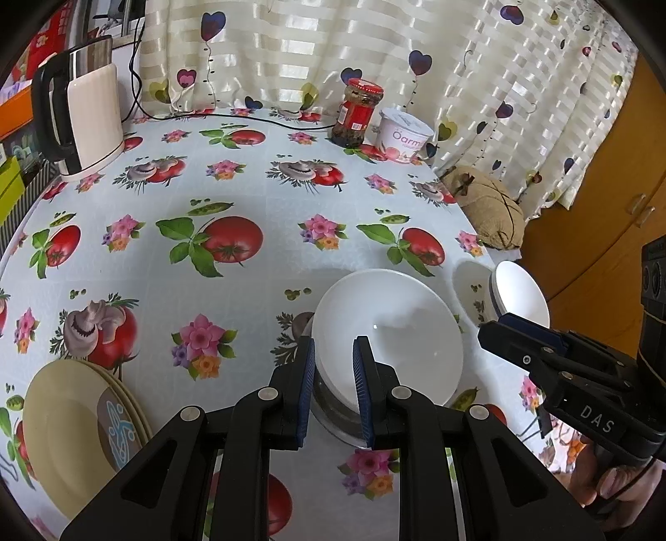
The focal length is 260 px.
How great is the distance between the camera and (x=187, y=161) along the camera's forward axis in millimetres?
314

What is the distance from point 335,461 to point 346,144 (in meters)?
0.484

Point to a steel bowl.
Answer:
(333, 412)

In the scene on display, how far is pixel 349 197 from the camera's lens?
35.0cm

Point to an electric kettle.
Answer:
(83, 121)

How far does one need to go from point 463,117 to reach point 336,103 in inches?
13.16

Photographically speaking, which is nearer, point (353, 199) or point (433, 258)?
point (433, 258)

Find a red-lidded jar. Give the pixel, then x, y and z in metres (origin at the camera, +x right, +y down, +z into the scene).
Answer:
[358, 112], at (0.048, -0.294, 0.381)

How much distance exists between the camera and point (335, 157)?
0.411 metres

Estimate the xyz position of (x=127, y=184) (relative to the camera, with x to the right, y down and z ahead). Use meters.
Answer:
(-0.290, -0.135, 0.260)

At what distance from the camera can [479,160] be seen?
0.673m

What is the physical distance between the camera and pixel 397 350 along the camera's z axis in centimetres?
17.5

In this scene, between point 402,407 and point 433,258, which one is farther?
point 433,258

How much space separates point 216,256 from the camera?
0.787 feet

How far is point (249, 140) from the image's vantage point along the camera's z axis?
383mm

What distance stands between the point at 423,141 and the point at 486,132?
0.369m

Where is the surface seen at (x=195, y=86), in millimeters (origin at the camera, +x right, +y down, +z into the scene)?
(-280, -398, 358)

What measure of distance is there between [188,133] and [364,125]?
32.8cm

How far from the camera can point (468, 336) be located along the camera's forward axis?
26.6 centimetres

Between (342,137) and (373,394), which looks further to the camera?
(342,137)

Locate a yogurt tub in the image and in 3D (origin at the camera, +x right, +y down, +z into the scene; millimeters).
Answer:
(406, 135), at (141, -269, 411)

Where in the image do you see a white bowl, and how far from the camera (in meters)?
(391, 329), 0.180 meters
